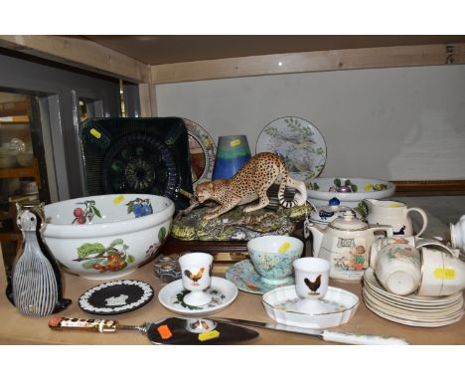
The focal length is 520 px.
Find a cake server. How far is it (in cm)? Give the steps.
Position in the image: (164, 330)
Edges: (49, 322), (257, 334)
Size in the image = sqrt((257 - 49)^2 + (334 - 322)^2) = 208 px
True size: about 26.4 cm
Distance from the camera = focal length * true size / size in the image = 520 * 26.4 / 208 = 66.0 cm
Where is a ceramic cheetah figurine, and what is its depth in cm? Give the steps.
Position in the image: (251, 186)
Edges: (196, 198), (301, 181)
Size in the image = sqrt((301 - 196)^2 + (198 - 181)^2) = 106 px
True size: about 18.4 cm
Distance from the camera = focal length * true size / size in the image = 520 * 18.4 / 106 = 90.3 cm
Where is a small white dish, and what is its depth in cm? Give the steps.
Position in the image: (295, 317)
Edges: (263, 305), (356, 309)
Size in the image = sqrt((356 - 263)^2 + (309 - 305)^2) = 93 px
True size: about 12.3 cm
Distance from the camera = focal length * true size / size in the image = 520 * 12.3 / 93 = 68.8 cm
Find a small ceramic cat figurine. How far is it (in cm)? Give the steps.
Position in the image: (35, 270)
Edges: (28, 206), (40, 315)
Size in the image = sqrt((40 - 28)^2 + (315 - 206)^2) = 110 px
True size: about 14.7 cm
Distance from the camera = focal length * true size / size in the image = 520 * 14.7 / 110 = 69.5 cm
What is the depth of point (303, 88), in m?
1.18
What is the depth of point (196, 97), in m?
1.23
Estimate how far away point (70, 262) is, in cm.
75.3
